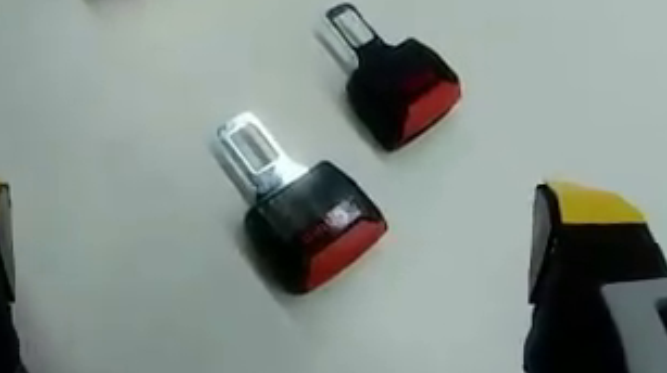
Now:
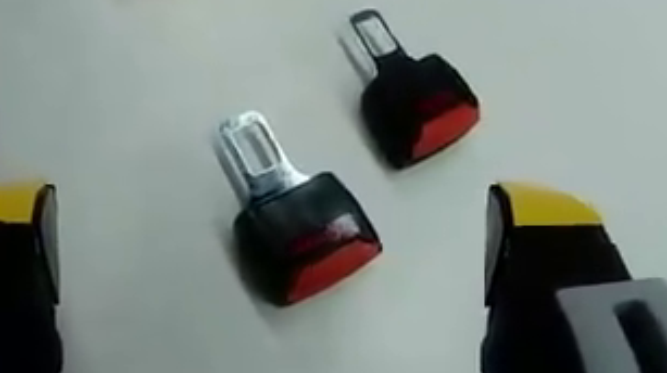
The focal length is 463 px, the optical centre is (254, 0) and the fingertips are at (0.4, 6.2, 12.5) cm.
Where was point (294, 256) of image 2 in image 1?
[305, 246]
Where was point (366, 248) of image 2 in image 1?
[372, 228]
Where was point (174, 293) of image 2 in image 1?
[194, 295]
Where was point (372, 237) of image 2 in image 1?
[377, 217]
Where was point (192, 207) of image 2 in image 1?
[198, 209]
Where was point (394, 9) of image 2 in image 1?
[366, 0]
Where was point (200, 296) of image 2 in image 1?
[215, 291]
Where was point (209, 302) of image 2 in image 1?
[225, 297]
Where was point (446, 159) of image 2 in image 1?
[435, 136]
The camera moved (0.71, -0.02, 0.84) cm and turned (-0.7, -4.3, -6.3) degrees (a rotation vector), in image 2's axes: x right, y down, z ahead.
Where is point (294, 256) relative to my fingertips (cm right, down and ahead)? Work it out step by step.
Same point in image 1: (305, 246)
Lens distortion: too large to triangulate
Estimated depth ≈ 15.9 cm
Right of the camera ≈ 1.6 cm
Down from the camera ≈ 10.0 cm
Offset = (right, down, depth) - fingertips = (1.6, 10.0, 15.9) - (0.4, 6.2, 12.5) = (1.2, 3.8, 3.4) cm
If I closed now, would that point be between the fingertips? no
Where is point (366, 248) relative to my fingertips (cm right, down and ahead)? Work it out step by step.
Same point in image 1: (372, 228)
Lens distortion: too large to triangulate
Estimated depth ≈ 16.6 cm
Right of the camera ≈ 4.6 cm
Down from the camera ≈ 10.2 cm
Offset = (right, down, depth) - fingertips = (4.6, 10.2, 16.6) - (0.4, 6.2, 12.5) = (4.2, 4.0, 4.1) cm
If I closed now, would that point be between the fingertips? no
